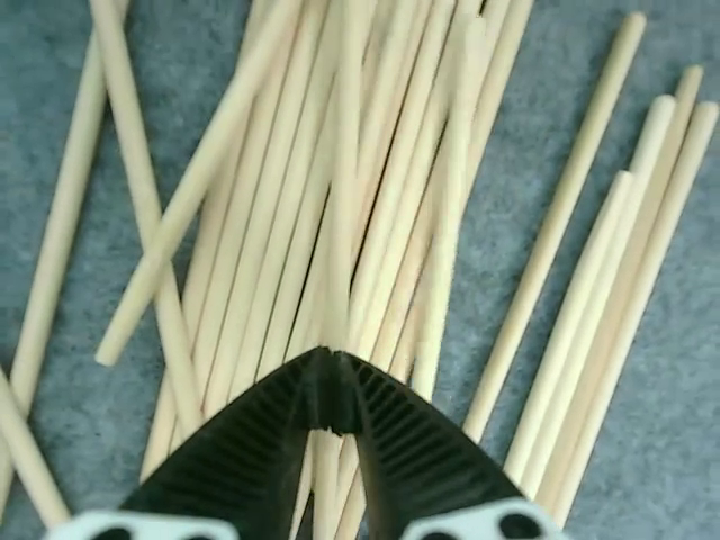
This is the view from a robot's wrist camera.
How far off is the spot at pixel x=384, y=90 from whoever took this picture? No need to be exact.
About 0.13m
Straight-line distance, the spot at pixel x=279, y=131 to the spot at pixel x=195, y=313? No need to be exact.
About 0.05m
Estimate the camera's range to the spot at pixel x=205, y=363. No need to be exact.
About 0.14m
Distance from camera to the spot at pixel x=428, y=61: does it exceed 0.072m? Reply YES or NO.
YES
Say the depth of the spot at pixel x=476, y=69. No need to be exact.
About 0.13m
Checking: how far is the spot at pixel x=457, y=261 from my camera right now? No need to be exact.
About 0.14m
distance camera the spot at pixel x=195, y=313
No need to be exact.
About 0.14m
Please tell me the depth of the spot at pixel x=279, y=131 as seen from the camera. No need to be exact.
About 0.13m
